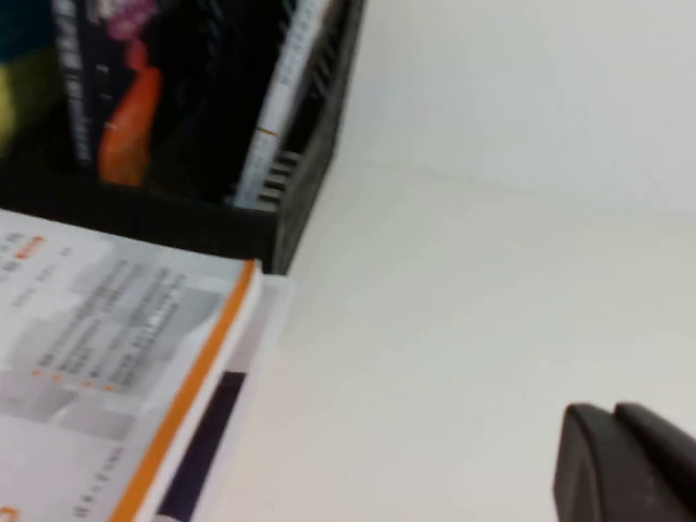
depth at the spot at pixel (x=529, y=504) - 35.2 cm
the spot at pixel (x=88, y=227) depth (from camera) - 39.6 cm
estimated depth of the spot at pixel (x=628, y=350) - 46.1 cm
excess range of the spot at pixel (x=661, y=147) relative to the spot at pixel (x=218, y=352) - 28.7 cm
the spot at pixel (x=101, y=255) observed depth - 33.5 cm
